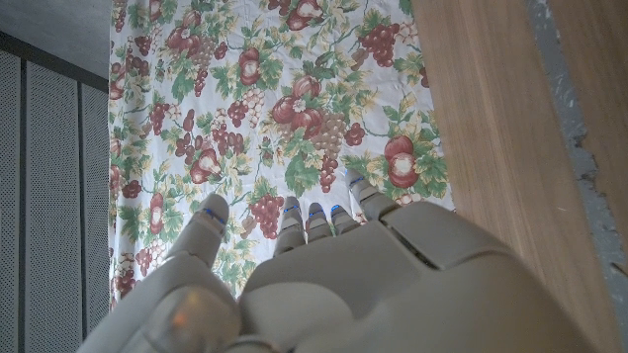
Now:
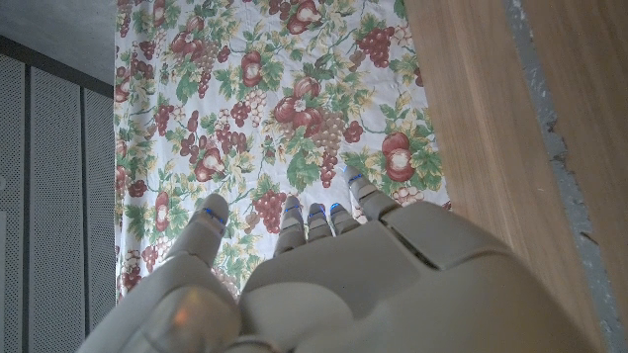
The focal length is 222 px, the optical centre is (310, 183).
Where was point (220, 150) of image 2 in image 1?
[216, 151]
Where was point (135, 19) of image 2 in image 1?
[131, 13]
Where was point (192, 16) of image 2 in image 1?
[189, 10]
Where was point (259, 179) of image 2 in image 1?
[256, 182]
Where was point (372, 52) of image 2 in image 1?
[375, 51]
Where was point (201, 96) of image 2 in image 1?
[197, 94]
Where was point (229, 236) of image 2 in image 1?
[225, 241]
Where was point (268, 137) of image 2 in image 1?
[266, 139]
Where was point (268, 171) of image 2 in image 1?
[265, 174]
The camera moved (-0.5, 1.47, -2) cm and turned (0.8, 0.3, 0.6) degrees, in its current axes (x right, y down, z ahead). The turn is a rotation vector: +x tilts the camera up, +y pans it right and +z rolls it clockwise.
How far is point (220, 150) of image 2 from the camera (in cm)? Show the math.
In image 1: (216, 151)
Lens distortion: small
Corrected for the turn = (216, 151) rotated by (-0.8, -0.3, -0.6) degrees = (214, 155)
Disparity in x = 214 − 220 = -6 px, too small to triangulate
Depth by eye ≈ 56.4 cm
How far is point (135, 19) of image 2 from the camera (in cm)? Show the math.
In image 1: (131, 13)
Lens distortion: small, but non-square pixels can throw off triangulation
Depth by eye ≈ 71.8 cm
